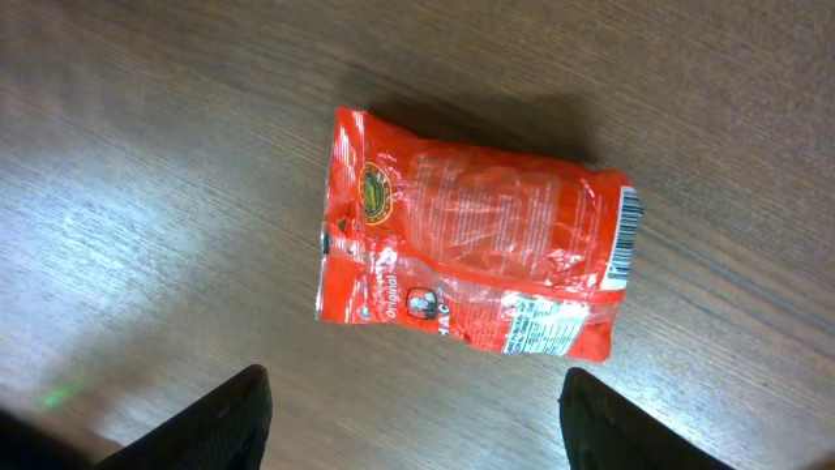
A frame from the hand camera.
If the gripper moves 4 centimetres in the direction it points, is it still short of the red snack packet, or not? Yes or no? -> Yes.
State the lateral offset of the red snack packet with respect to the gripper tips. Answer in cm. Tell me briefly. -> Close to 2.6 centimetres right.
